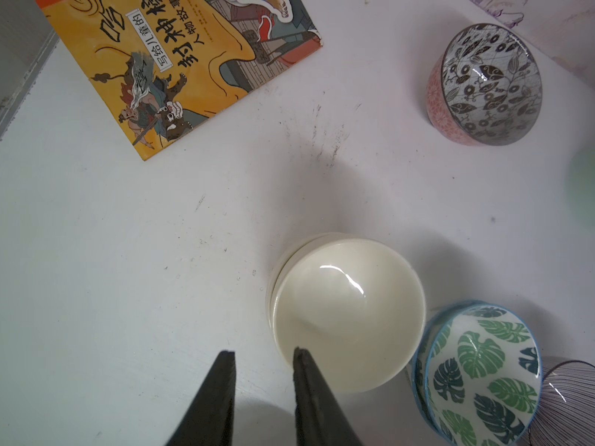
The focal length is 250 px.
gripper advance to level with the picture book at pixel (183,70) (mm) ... 225
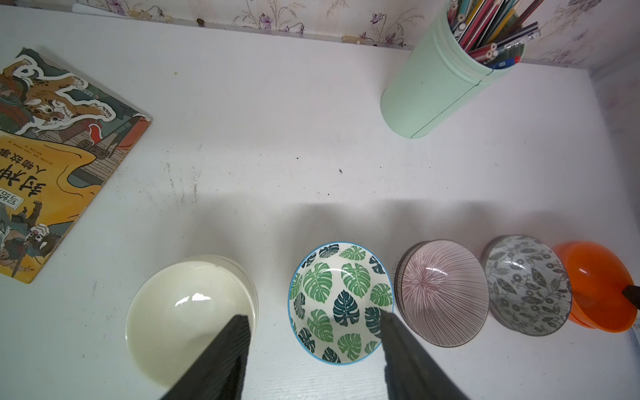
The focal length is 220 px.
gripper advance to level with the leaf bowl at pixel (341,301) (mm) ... 141
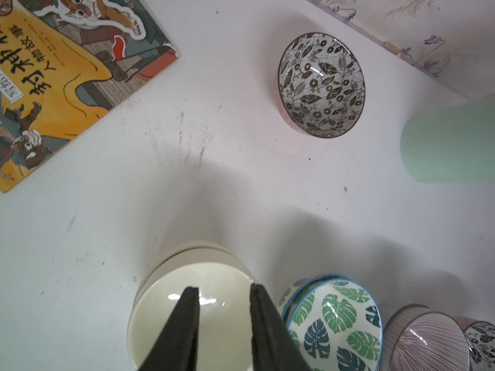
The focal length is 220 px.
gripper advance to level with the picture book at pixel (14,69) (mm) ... 178
